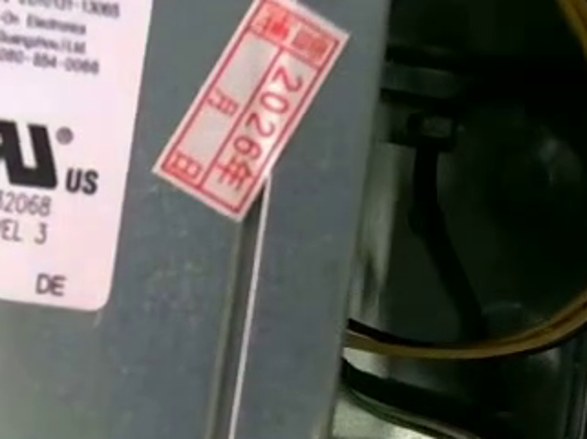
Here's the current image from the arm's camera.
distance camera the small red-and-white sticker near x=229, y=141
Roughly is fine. About 0.05 m from the camera.
